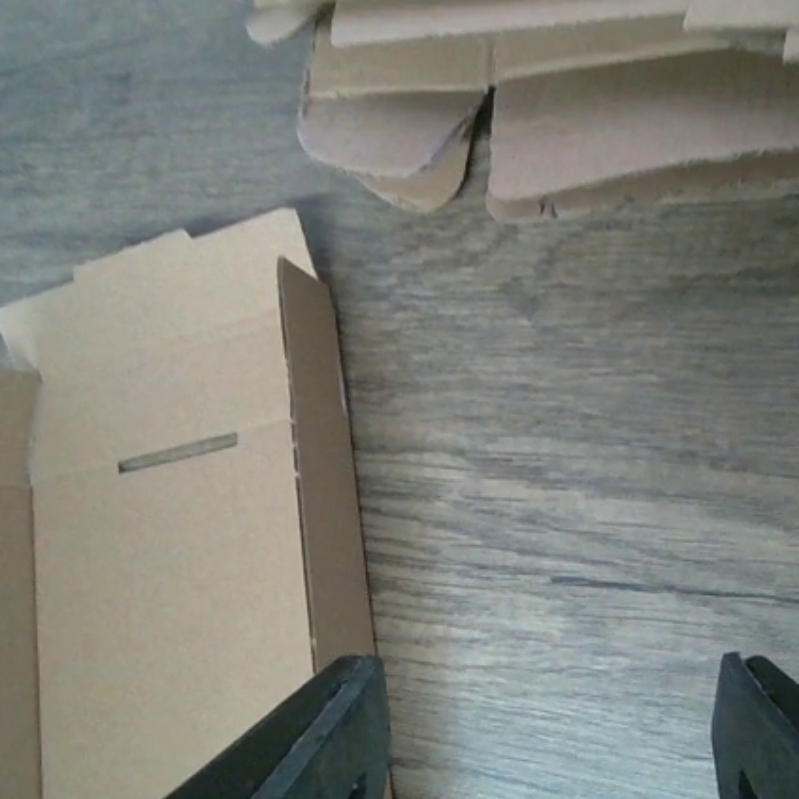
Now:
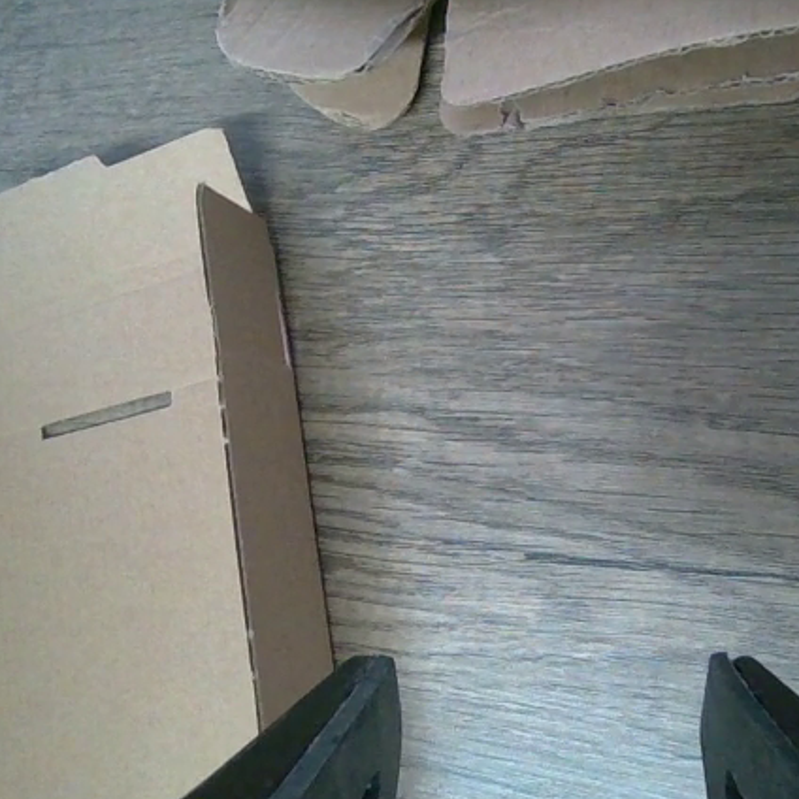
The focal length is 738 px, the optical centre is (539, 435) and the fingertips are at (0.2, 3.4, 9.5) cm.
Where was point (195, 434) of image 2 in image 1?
[258, 470]
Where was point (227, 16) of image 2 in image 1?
[305, 117]
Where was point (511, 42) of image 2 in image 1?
[547, 148]
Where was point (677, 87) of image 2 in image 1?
[684, 188]
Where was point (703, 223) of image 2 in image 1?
[706, 295]
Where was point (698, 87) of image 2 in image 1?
[701, 189]
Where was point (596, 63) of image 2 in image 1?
[619, 169]
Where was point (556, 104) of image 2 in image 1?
[585, 200]
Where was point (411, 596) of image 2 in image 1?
[449, 615]
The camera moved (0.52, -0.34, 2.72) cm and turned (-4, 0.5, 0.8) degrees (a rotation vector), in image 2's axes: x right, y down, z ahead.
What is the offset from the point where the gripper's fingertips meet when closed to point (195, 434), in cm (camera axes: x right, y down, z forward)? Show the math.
Match in image 1: (258, 470)
Lens distortion: small
Without the rotation = (258, 470) rotated by (4, -0.5, -0.8) degrees = (251, 422)
Parallax in x = 251 − 195 = 56 px
Pixels from centre = 251 − 539 = -288 px
Depth = (focal length × move right − pixels from centre × move ahead) ÷ parallax = (738 × 0.52 − (-288) × 2.72) ÷ 56 = (383.76 − (-783.36)) ÷ 56 = 1167.12 ÷ 56 = 20.8 cm
Right of the camera = (x − centre x) × depth ÷ focal length = (195 − 539) × 20.8 ÷ 738 = -9.7 cm
Down from the camera = (y − centre y) × depth ÷ focal length = (434 − 435) × 20.8 ÷ 738 = 0.0 cm
Offset = (right, down, depth) − fingertips = (-9.7, 0.0, 20.8) − (0.2, 3.4, 9.5) = (-9.9, -3.4, 11.3) cm
Between the fingers? no
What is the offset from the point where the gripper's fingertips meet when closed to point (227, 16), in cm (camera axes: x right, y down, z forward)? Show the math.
Match in image 1: (305, 117)
Lens distortion: small
Without the rotation = (305, 117) rotated by (4, -0.5, -0.8) degrees = (285, 56)
Parallax in x = 285 − 227 = 58 px
Pixels from centre = 285 − 539 = -254 px
Depth = (focal length × move right − pixels from centre × move ahead) ÷ parallax = (738 × 0.52 − (-254) × 2.72) ÷ 58 = (383.76 − (-690.88)) ÷ 58 = 1074.64 ÷ 58 = 18.5 cm
Right of the camera ≈ -8.0 cm
Down from the camera ≈ -10.6 cm
Offset = (right, down, depth) − fingertips = (-8.0, -10.6, 18.5) − (0.2, 3.4, 9.5) = (-8.2, -14.0, 9.0) cm
Between the fingers? no
